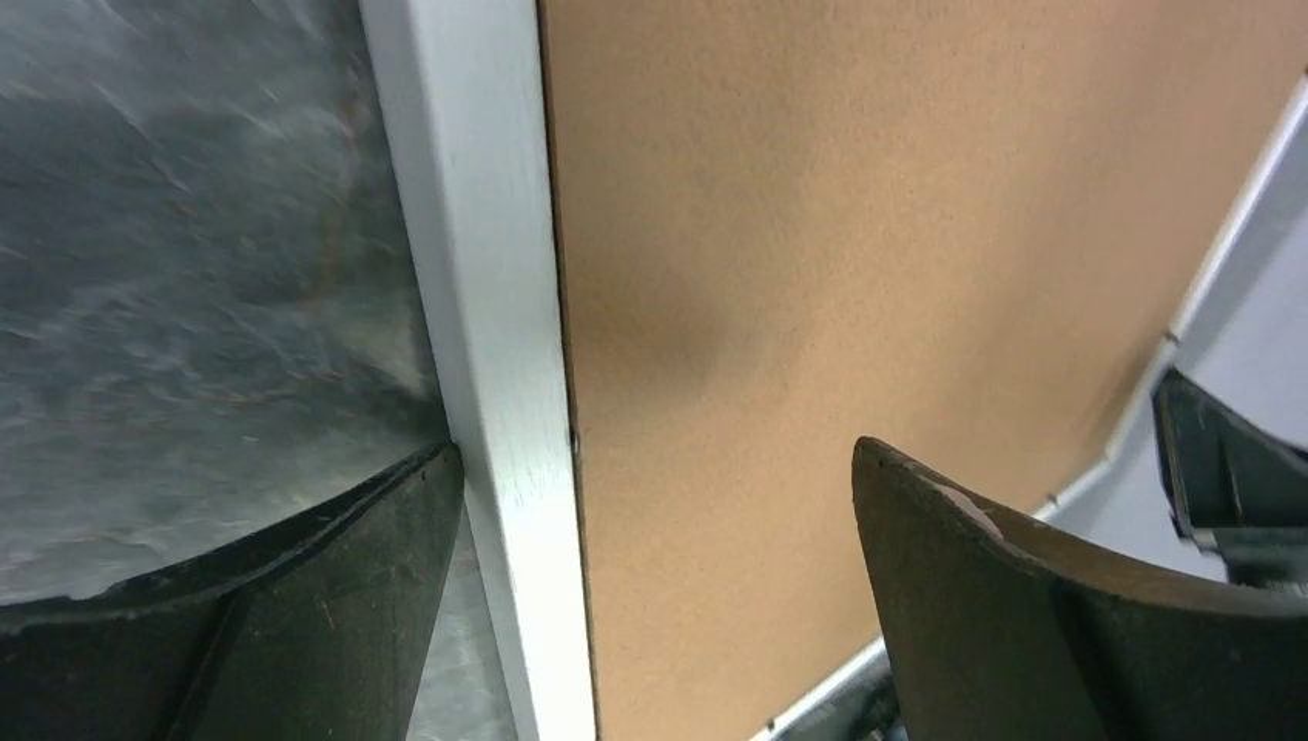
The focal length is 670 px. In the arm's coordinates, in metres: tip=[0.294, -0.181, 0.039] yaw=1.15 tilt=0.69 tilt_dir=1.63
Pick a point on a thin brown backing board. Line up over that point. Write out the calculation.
Thin brown backing board: at (896, 193)
Going straight down, the gripper lands at: (599, 406)
Offset right in the image ≈ 0.103 m
Offset up in the image ≈ 0.033 m
Image right, in the arm's axes = (cos(yaw), sin(yaw)) = (cos(1.15), sin(1.15)) = (0.408, 0.913)
Image up, in the arm's axes = (-sin(yaw), cos(yaw)) = (-0.913, 0.408)
Move = offset right × image right + offset up × image up = 0.103 × (0.408, 0.913) + 0.033 × (-0.913, 0.408) = (0.012, 0.108) m
New position = tip + move = (0.294, -0.181) + (0.012, 0.108) = (0.306, -0.073) m
Distance to move = √(0.012² + 0.108²) = 0.109 m
Lined up already (within 0.02 m)? 0.109 ≥ 0.02, so no
